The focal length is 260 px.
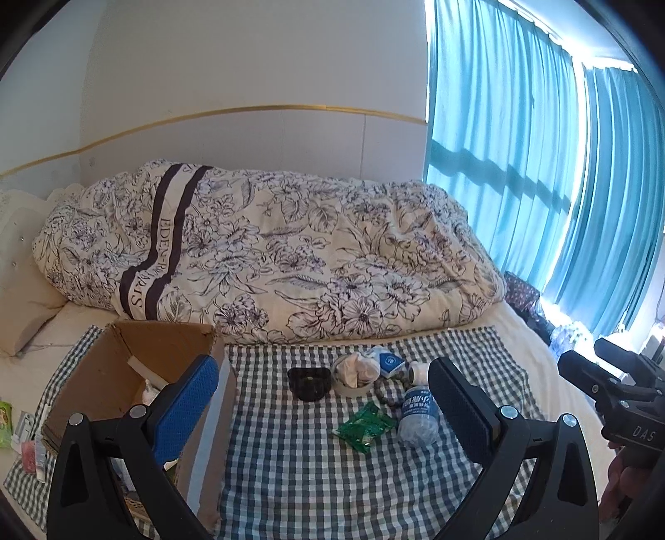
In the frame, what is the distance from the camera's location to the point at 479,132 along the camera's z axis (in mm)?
1093

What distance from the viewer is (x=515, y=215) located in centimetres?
133.2

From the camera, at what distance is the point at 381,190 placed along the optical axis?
0.798m

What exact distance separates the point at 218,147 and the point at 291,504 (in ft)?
4.359

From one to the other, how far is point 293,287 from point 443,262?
1.221 feet

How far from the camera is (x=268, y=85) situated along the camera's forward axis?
3.019ft

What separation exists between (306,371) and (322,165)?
1014 mm

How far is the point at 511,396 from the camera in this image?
36.7 centimetres

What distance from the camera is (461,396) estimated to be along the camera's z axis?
7.8 centimetres

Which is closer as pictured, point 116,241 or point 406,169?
point 116,241

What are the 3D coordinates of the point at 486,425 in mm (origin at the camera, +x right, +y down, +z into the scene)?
(52, 45, 60)

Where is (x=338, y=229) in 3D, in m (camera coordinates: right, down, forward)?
(0.045, -0.155, 0.700)

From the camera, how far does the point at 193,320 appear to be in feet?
1.600

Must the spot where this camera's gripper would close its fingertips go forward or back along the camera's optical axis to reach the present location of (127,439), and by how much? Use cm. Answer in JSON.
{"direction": "back", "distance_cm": 8.3}

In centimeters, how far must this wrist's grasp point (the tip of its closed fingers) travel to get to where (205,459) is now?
22.0

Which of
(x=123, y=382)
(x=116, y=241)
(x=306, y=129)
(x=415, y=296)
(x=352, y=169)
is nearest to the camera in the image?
(x=123, y=382)

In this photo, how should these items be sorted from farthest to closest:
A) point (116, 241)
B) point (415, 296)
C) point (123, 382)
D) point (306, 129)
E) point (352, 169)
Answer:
point (352, 169), point (306, 129), point (116, 241), point (415, 296), point (123, 382)

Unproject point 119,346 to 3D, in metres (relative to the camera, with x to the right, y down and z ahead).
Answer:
(-0.360, 0.109, 0.339)

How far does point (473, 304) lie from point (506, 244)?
1.360 metres

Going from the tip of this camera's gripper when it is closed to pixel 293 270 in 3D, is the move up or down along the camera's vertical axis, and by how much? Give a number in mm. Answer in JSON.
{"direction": "up", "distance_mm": 70}

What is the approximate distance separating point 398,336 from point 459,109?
1.349 m

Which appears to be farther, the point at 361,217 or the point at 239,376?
the point at 361,217

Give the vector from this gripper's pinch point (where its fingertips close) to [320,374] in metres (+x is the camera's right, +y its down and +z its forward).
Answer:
(-0.003, 0.116, 0.285)

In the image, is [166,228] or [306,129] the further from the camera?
[306,129]

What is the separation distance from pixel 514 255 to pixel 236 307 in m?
1.986

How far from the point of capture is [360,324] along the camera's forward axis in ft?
1.717

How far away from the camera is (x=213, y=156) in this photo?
1.060 m
